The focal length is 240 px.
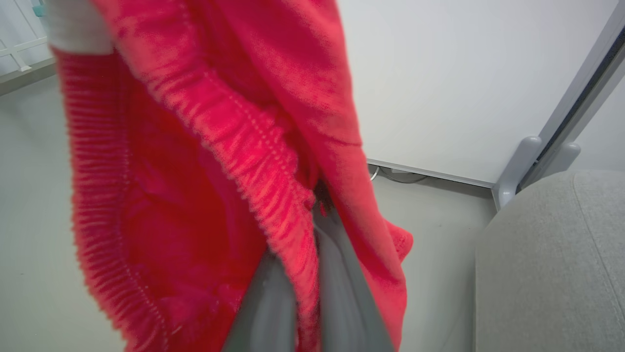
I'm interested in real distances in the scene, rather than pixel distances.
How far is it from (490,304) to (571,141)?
444 millimetres

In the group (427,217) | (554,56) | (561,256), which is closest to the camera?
(561,256)

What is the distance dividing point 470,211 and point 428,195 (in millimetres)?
120

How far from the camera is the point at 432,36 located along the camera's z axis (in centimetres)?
48.3

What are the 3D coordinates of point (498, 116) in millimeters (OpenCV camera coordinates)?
(427, -129, 531)

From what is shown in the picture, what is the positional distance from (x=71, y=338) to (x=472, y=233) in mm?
978

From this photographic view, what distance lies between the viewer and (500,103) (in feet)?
1.680

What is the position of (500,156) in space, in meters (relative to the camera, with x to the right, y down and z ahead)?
(0.479, -0.042, 0.589)

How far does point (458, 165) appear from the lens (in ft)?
2.130

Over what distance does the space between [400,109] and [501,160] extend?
0.290m

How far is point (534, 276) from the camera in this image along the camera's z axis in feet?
0.892

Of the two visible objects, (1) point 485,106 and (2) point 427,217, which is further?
(2) point 427,217

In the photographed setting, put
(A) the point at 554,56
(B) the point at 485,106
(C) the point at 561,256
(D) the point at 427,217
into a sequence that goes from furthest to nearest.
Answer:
(D) the point at 427,217 > (B) the point at 485,106 > (A) the point at 554,56 > (C) the point at 561,256

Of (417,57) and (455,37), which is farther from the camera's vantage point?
(417,57)

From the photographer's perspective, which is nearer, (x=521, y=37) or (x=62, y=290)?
(x=521, y=37)

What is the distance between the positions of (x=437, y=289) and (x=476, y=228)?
8.92 inches

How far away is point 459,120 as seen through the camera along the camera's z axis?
0.570 m

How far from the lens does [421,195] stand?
72.7 cm

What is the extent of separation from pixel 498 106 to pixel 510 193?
9.71 inches

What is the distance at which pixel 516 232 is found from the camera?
1.117ft

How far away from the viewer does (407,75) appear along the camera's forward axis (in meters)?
0.549

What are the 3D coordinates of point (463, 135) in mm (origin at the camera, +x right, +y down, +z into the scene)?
(382, -94, 591)

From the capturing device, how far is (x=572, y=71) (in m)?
0.426
